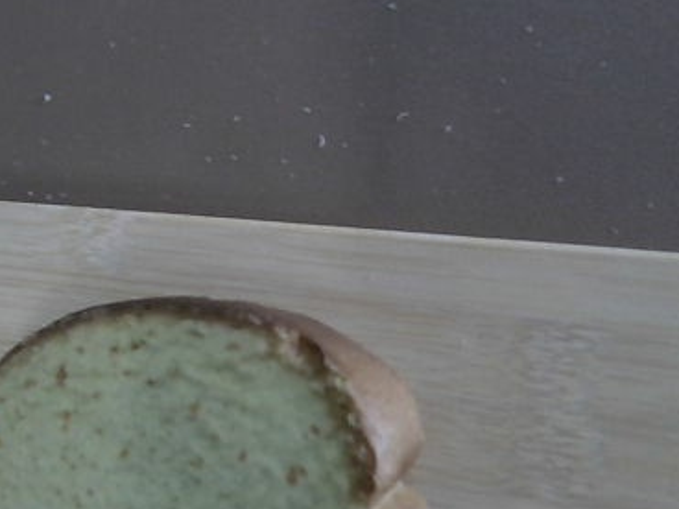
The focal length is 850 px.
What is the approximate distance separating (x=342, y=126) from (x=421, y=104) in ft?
0.07

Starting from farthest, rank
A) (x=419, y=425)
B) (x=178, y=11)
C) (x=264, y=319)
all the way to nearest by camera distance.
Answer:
(x=178, y=11) > (x=419, y=425) > (x=264, y=319)

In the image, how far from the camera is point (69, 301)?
20.9cm

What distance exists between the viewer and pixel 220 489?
149 mm

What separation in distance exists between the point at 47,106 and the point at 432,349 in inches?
4.98

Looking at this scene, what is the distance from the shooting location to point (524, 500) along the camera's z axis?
0.18 metres

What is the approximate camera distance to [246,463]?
14.9 cm

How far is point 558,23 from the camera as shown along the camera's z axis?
0.698ft

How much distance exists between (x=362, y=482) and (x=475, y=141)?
0.10m

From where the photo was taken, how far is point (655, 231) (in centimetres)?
20.3

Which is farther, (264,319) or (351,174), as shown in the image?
(351,174)

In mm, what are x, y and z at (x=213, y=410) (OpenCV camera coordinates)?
(-23, 28, 152)

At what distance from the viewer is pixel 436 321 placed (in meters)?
0.19

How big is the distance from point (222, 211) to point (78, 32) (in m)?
0.07

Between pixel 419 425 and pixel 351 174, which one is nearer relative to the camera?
pixel 419 425

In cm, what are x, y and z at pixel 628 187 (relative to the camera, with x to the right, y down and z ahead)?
(6.7, -1.5, 20.5)

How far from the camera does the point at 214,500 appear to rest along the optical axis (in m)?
0.15

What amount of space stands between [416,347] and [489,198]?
43 millimetres

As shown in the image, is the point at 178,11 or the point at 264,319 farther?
the point at 178,11

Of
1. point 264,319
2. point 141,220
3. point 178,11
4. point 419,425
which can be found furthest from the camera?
point 178,11

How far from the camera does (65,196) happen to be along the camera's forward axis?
23.0 centimetres

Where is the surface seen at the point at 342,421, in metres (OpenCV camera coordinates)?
(0.000, 0.029, 0.147)

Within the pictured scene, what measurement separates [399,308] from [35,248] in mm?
93
